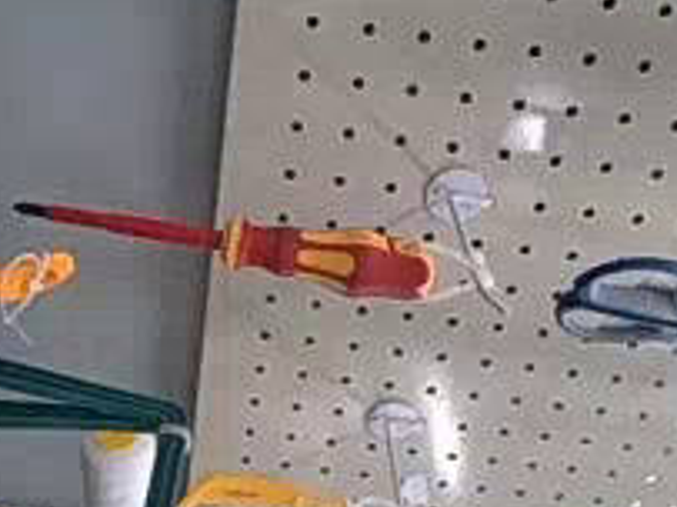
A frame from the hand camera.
How far back from the lens is the point at 111,25? No need to be exact. Don't use digits.
=> Fifteen inches
How far from the camera would you say the point at 561,115 is? No need to be exact. Don't use digits.
=> Sixteen inches
please estimate depth for the point at 341,351
No need to be exact. Don't use digits.
=> Nineteen inches
depth from camera for the point at 578,125
No need to be exact. Don't use digits.
=> Sixteen inches
Range to the point at 165,1? No need to be exact. Don't use digits.
=> Fifteen inches
Distance of the point at 125,441 from the lens? No need to be exact. Don't use digits.
=> Fifteen inches
How far off is the point at 295,208 from whoever took this picture? No need to be exact. Don't use digits.
=> Seventeen inches
